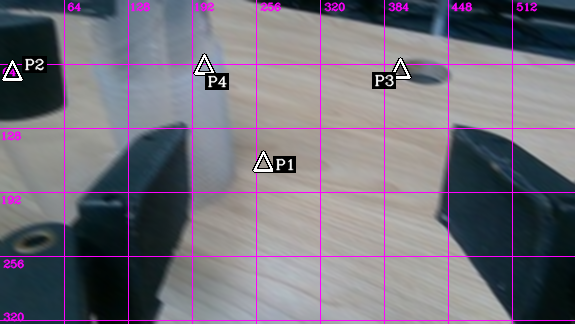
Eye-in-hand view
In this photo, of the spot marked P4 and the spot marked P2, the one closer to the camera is the spot marked P2.
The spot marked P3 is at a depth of 41.9 centimetres.
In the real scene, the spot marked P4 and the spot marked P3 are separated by 25.4 centimetres, point to point.
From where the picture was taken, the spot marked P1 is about 30.7 centimetres away.
